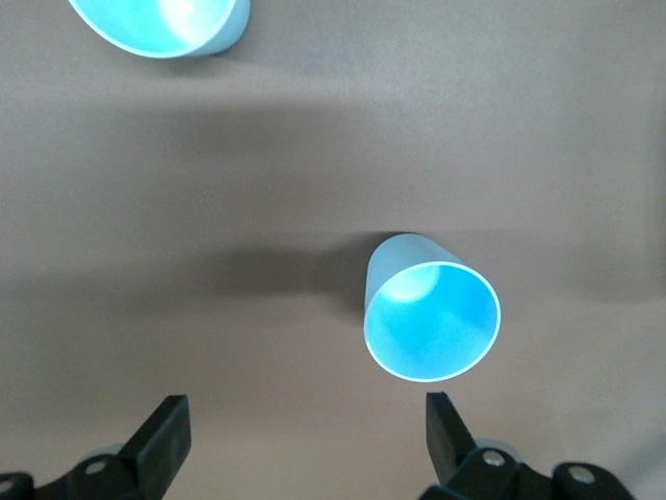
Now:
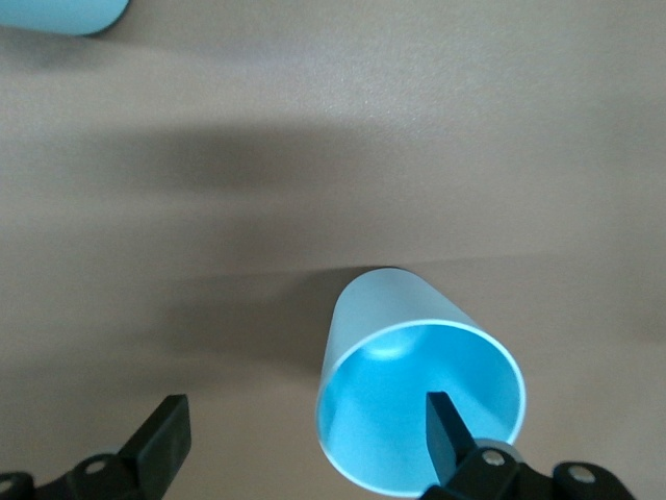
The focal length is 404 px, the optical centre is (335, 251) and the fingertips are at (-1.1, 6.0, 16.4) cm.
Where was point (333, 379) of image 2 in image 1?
[371, 307]
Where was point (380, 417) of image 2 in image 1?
[404, 337]
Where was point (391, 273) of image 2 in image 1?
[412, 237]
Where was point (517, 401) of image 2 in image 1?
[496, 319]
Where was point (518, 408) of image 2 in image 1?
[496, 324]
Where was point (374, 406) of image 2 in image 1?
[399, 331]
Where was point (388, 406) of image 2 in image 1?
[409, 331]
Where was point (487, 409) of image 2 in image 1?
[476, 327]
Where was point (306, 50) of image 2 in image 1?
[363, 71]
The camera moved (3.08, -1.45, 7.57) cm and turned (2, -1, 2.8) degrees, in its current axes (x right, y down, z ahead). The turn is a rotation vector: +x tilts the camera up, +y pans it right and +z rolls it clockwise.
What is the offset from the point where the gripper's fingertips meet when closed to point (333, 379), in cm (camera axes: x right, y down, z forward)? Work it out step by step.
Match in image 1: (371, 307)
Lens distortion: small
Corrected for the turn = (371, 307) rotated by (-2, 1, -2.8) degrees = (381, 320)
Disparity in y = 320 - 379 = -59 px
Pixels from centre = 320 - 251 = 69 px
Depth = (focal length × move down - pixels from centre × move ahead) / disparity = (404 × (-1.45) - 69 × 7.57) / (-59) = (-585.8 - 522.33) / (-59) = -1108.13 / (-59) = 18.8 cm
Right of the camera = (x - centre x) × depth / focal length = (333 - 335) × 18.8 / 404 = -0.1 cm
Down from the camera = (y - centre y) × depth / focal length = (379 - 251) × 18.8 / 404 = 6.0 cm
Offset = (right, down, depth) - fingertips = (-0.1, 6.0, 18.8) - (-1.1, 6.0, 16.4) = (1.0, 0.0, 2.4) cm
Between the fingers? no
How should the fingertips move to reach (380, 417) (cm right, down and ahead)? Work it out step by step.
Match in image 1: (404, 337)
Lens distortion: small
Corrected for the turn = (404, 337) rotated by (-2, 1, -2.8) degrees = (416, 348)
Disparity in y = 348 - 417 = -69 px
Pixels from centre = 348 - 251 = 97 px
Depth = (focal length × move down - pixels from centre × move ahead) / disparity = (404 × (-1.45) - 97 × 7.57) / (-69) = (-585.8 - 734.29) / (-69) = -1320.09 / (-69) = 19.1 cm
Right of the camera = (x - centre x) × depth / focal length = (380 - 335) × 19.1 / 404 = 2.1 cm
Down from the camera = (y - centre y) × depth / focal length = (417 - 251) × 19.1 / 404 = 7.8 cm
Offset = (right, down, depth) - fingertips = (2.1, 7.8, 19.1) - (-1.1, 6.0, 16.4) = (3.2, 1.8, 2.7) cm
Between the fingers? no
